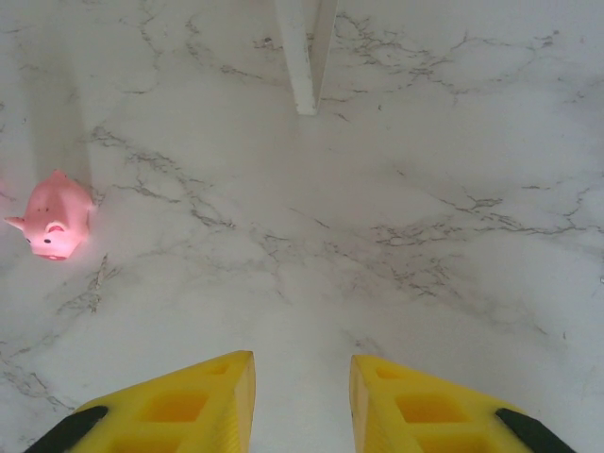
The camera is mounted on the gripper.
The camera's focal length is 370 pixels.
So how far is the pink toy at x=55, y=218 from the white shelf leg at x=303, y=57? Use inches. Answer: My estimate is 6 in.
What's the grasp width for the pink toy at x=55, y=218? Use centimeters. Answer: Probably around 4 cm.
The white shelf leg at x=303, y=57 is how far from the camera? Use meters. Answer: Roughly 0.18 m from the viewpoint.
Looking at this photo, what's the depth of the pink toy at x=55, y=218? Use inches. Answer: The depth is 8 in.
